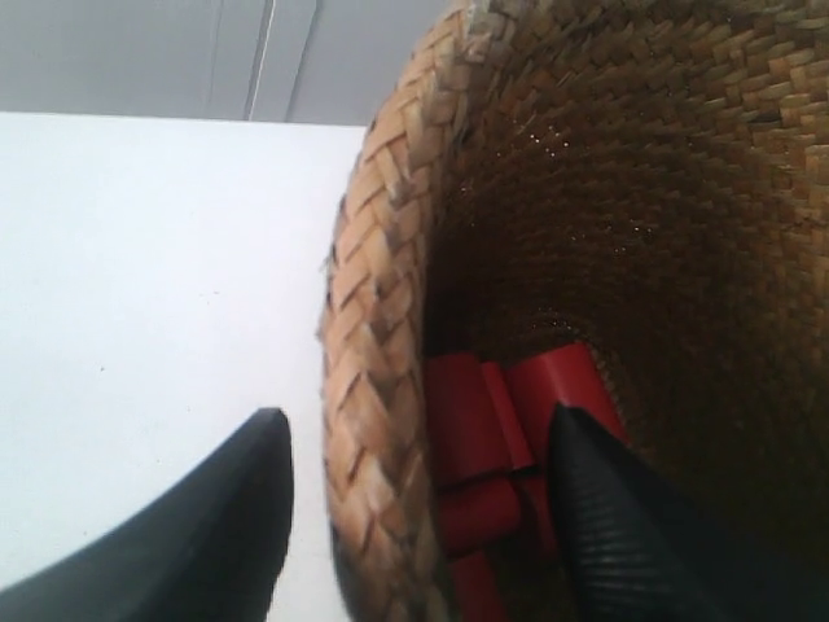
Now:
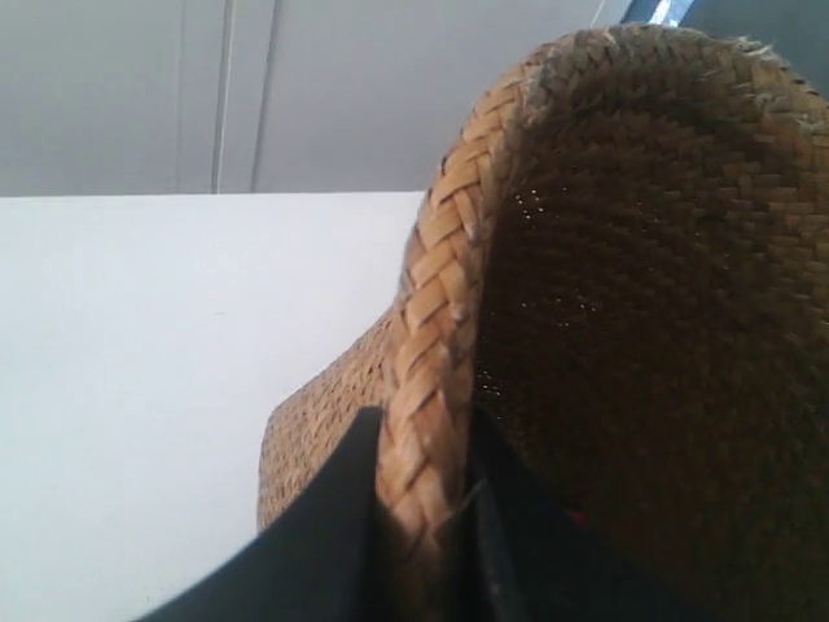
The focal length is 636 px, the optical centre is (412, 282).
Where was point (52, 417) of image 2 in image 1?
[91, 508]
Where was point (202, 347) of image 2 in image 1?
[301, 378]
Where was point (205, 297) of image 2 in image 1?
[302, 287]
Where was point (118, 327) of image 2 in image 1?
[181, 339]
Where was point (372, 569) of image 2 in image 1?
on the gripper
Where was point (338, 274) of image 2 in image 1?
hidden
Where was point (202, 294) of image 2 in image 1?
[298, 282]
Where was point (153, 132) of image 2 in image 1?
out of view
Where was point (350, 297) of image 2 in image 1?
hidden
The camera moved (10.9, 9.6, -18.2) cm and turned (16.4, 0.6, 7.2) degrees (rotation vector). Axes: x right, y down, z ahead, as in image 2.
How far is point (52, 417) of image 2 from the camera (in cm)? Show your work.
Match in image 1: (91, 508)
Lens distortion: small
Corrected for the turn = (91, 508) rotated by (-16.4, -0.6, -7.2) degrees = (74, 795)
Parallax in y = 795 − 417 = 378 px
Pixels from centre = 795 − 282 = 513 px
Depth = (focal length × move down − pixels from centre × move ahead) ÷ parallax = (636 × 9.6 − 513 × (-18.2)) ÷ 378 = (6105.6 − (-9336.6)) ÷ 378 = 15442.2 ÷ 378 = 40.9 cm
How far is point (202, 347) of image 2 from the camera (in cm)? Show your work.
Match in image 1: (301, 378)
Lens distortion: small
Corrected for the turn = (301, 378) rotated by (-16.4, -0.6, -7.2) degrees = (310, 594)
Parallax in y = 594 − 347 = 247 px
Pixels from centre = 594 − 282 = 312 px
Depth = (focal length × move down − pixels from centre × move ahead) ÷ parallax = (636 × 9.6 − 312 × (-18.2)) ÷ 247 = (6105.6 − (-5678.4)) ÷ 247 = 11784 ÷ 247 = 47.7 cm
